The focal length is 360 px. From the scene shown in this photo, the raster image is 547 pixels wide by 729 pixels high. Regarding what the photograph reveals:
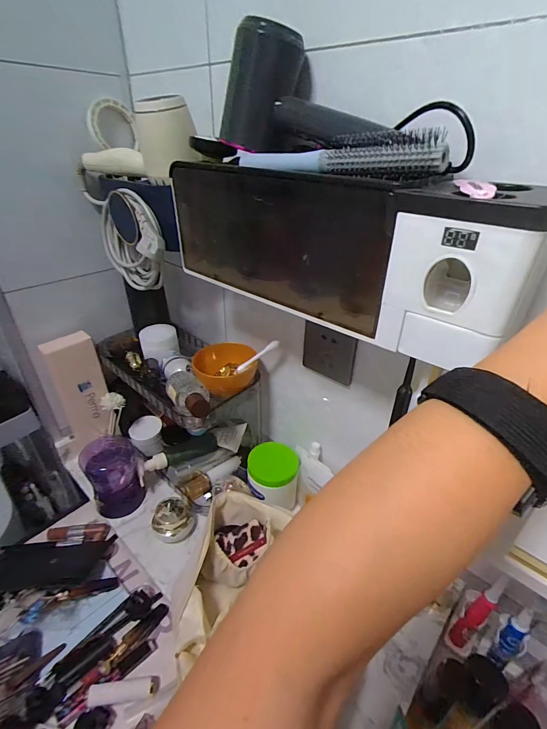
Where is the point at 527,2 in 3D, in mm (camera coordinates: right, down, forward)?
(189, -269, 265)

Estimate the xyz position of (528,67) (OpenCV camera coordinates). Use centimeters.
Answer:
(19.8, -23.1, 27.7)

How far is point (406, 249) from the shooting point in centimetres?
28.6

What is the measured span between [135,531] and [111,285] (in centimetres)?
66.9

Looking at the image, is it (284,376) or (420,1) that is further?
(284,376)

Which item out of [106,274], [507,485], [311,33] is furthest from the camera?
[106,274]

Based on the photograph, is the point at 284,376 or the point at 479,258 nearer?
the point at 479,258

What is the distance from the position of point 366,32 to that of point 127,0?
41.2cm

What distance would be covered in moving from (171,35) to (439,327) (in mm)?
573

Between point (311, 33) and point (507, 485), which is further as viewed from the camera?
point (311, 33)

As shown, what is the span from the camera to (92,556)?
61.5 centimetres

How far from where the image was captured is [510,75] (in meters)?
0.28

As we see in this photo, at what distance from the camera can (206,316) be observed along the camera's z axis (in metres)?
0.76

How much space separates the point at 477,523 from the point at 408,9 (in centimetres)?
41.2

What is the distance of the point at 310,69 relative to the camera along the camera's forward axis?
1.264 ft

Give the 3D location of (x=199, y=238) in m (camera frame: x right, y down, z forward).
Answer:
(-0.102, -0.174, 0.492)

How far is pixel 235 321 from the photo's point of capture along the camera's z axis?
0.67m

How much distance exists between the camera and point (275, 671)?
0.13 m

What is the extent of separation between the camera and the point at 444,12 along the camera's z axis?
296 millimetres

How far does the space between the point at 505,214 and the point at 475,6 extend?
0.632 ft

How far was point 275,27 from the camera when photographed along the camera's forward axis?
0.34 m

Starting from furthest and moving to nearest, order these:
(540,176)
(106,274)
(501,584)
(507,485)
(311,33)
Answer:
1. (106,274)
2. (501,584)
3. (311,33)
4. (540,176)
5. (507,485)

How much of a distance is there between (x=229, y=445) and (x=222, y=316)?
252 mm
